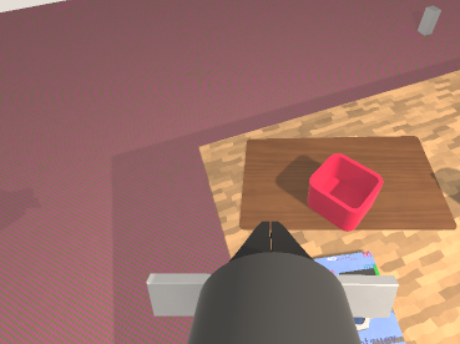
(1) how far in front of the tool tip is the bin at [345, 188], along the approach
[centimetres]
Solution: 33.8 cm
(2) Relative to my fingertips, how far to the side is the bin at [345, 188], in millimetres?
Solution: right: 157 mm
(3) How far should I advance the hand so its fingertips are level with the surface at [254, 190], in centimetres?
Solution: 34.9 cm
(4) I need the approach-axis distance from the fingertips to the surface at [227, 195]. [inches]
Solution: 13.5 in
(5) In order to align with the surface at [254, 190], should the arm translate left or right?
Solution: left
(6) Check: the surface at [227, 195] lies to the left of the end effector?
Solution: yes
